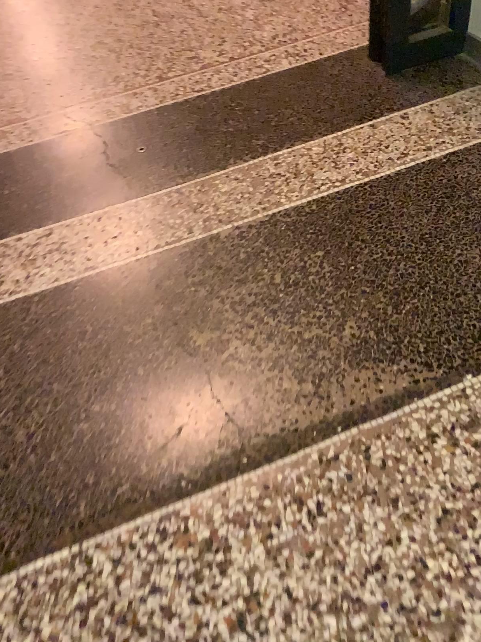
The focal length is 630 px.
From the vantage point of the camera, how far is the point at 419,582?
1.12 meters

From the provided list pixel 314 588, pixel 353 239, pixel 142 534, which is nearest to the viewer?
pixel 314 588

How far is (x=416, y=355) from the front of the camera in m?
1.43

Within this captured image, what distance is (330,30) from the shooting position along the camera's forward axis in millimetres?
2673

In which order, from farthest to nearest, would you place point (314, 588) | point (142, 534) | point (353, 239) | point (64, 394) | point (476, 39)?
point (476, 39), point (353, 239), point (64, 394), point (142, 534), point (314, 588)

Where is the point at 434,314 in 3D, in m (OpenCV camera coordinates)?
(0.46, -0.02, 1.51)

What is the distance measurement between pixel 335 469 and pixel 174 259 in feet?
2.51

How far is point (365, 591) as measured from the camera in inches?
44.2

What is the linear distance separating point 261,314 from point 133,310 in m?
0.34

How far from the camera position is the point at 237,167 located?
2.03 m

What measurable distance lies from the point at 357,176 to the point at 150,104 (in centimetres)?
93

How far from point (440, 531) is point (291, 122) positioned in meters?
1.48

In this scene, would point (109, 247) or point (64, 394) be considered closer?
point (64, 394)

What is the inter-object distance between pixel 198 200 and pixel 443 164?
0.75m

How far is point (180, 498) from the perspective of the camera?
1.27m

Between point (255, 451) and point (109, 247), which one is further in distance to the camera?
point (109, 247)

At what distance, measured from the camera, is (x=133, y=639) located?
1.11 m

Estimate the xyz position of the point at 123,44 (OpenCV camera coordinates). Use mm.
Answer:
(-526, -1244, 2811)

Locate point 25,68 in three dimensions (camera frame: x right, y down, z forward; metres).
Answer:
(-0.95, -1.11, 2.76)

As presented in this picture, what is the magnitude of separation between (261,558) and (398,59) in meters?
1.83

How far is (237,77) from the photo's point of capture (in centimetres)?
247

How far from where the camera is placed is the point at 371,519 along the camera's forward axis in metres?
1.20

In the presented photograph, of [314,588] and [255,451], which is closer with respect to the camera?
[314,588]
